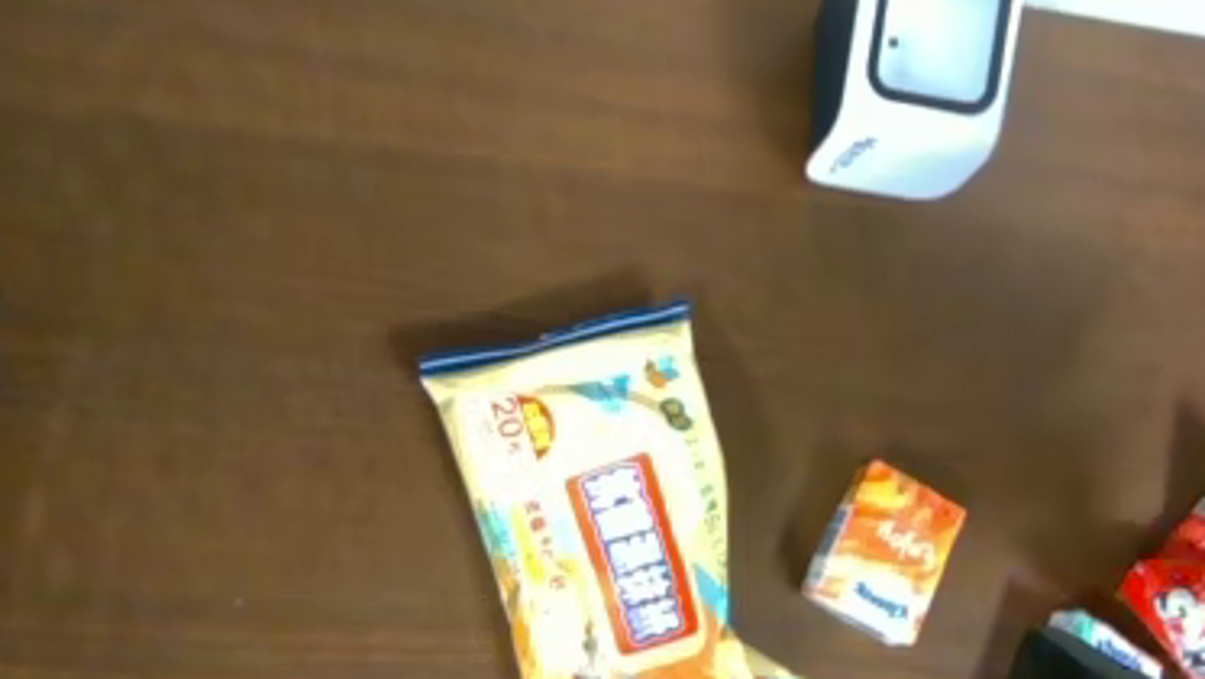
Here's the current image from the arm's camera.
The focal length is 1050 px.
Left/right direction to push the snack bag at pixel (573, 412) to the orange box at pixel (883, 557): right.
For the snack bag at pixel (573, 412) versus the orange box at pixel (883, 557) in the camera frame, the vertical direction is up.
